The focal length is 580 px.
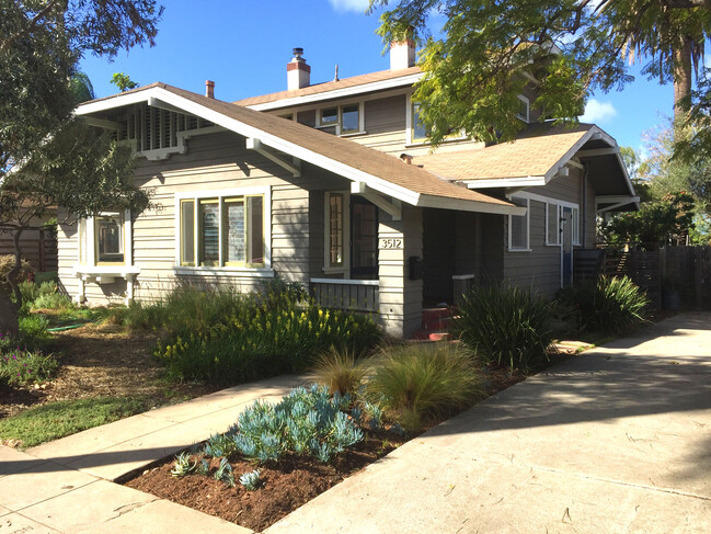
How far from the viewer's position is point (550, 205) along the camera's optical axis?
46.9 ft

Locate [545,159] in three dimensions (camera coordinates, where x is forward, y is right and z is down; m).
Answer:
(11.26, 3.70, -2.09)

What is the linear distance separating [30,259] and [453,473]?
56.1ft

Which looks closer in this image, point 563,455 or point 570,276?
point 563,455

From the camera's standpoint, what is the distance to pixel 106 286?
13.3 meters

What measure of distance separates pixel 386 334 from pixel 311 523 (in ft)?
19.6

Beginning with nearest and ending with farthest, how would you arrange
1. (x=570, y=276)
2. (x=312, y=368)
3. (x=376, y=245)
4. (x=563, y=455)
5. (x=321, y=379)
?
(x=563, y=455) → (x=321, y=379) → (x=312, y=368) → (x=376, y=245) → (x=570, y=276)

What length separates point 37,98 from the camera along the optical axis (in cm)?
727

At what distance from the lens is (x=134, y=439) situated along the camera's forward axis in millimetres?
4916

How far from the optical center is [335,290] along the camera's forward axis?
10.3m

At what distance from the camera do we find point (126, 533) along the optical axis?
334 centimetres

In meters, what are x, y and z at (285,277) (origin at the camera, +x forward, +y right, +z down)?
(10.75, -1.30, 0.20)

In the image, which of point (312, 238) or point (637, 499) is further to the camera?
point (312, 238)

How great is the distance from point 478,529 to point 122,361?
19.7 feet

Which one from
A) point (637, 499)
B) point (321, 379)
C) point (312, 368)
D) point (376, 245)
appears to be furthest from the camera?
point (376, 245)

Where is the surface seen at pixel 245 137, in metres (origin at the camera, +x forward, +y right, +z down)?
(11.07, -2.10, -2.48)

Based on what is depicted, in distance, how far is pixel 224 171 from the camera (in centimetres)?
1148

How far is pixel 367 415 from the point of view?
523 centimetres

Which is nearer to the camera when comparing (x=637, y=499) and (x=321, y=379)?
(x=637, y=499)

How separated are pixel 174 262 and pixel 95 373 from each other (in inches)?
205

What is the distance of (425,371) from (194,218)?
7864mm

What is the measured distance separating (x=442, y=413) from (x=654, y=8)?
583 cm

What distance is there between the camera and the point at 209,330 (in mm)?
8432
